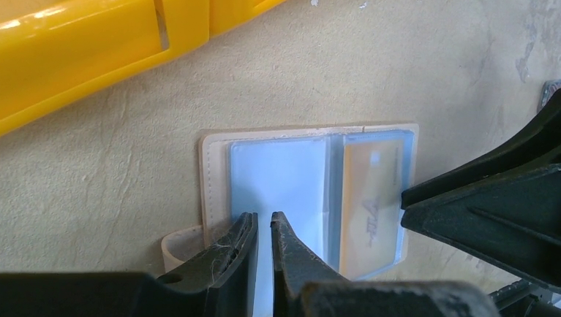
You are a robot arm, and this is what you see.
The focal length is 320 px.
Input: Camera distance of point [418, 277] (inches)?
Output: Roughly 10.2 inches from the viewpoint.
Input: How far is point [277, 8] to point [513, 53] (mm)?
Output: The distance is about 267 millimeters.
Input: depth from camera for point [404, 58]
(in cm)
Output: 21.2 centimeters.
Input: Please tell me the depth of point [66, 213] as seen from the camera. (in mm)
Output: Depth: 116 millimeters.
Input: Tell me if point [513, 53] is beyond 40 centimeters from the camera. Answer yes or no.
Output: no
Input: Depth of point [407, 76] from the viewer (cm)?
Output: Its depth is about 21.6 centimeters.
